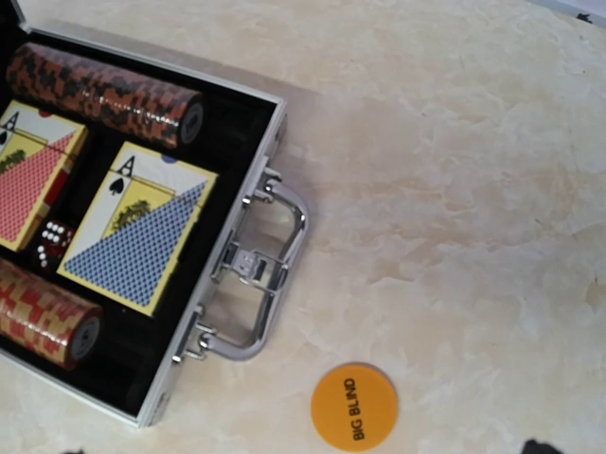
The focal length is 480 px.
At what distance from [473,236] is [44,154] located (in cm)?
27.8

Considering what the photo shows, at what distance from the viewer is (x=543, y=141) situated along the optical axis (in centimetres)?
32.0

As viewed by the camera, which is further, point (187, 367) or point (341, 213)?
point (341, 213)

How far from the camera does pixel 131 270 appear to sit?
0.861 ft

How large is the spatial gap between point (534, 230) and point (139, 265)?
0.25 meters

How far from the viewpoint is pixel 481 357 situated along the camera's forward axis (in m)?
0.27

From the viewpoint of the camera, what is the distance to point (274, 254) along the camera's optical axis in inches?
11.50

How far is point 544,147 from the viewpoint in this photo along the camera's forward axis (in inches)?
12.53

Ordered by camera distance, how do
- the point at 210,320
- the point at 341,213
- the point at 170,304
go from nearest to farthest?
the point at 170,304, the point at 210,320, the point at 341,213

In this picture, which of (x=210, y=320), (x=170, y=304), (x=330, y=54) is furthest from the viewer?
(x=330, y=54)

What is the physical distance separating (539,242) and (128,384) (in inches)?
10.38

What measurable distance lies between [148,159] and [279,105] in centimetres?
8.6

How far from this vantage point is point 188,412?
10.28 inches

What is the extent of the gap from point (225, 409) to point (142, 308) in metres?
0.07

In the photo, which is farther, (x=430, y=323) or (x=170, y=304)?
(x=430, y=323)

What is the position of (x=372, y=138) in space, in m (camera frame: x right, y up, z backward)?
(0.050, 0.059, -0.318)

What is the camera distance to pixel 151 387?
236 millimetres

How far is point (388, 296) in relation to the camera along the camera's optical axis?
0.28 metres

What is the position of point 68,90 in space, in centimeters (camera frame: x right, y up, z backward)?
(-14.7, 8.8, -28.5)

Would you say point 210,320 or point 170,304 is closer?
point 170,304

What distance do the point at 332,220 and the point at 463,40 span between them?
0.18 metres

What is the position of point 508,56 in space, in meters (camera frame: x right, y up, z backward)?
(0.163, 0.132, -0.344)

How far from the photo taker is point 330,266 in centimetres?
29.0
